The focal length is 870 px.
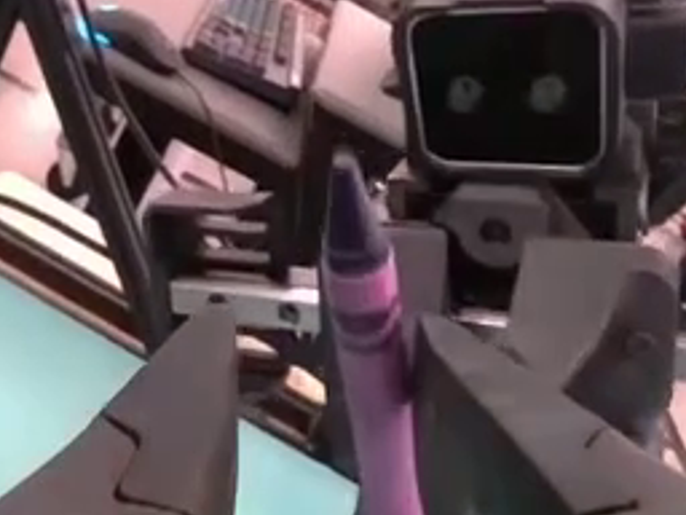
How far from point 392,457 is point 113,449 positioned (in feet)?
0.176

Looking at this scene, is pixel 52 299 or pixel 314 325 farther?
pixel 52 299

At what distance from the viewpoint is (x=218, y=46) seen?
3.442ft

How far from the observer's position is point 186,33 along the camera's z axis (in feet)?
3.484

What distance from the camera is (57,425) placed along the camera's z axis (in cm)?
53.5

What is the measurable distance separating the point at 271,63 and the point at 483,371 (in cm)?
102.5

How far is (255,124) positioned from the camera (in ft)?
3.162

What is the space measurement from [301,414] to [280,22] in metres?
0.775

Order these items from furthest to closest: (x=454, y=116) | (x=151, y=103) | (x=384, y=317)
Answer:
1. (x=151, y=103)
2. (x=454, y=116)
3. (x=384, y=317)

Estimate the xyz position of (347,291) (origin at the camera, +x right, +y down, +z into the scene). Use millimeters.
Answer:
(0, 4, 103)

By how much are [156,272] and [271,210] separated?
37mm

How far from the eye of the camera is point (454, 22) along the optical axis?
0.203 meters

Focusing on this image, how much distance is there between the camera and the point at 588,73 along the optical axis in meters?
0.203

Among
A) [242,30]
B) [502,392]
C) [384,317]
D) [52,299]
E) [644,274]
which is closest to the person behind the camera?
[502,392]

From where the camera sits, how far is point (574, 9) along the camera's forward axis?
0.643 feet

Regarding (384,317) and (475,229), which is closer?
(384,317)

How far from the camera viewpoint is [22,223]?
64.7cm

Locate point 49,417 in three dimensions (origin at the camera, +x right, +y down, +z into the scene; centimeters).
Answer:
(-18.6, 10.0, 53.7)

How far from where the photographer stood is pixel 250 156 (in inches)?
36.86

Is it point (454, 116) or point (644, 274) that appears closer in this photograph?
point (644, 274)

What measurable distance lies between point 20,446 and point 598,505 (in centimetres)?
49.7

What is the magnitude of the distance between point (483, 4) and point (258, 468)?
0.460 m

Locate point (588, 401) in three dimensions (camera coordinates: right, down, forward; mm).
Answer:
(48, 28, 183)
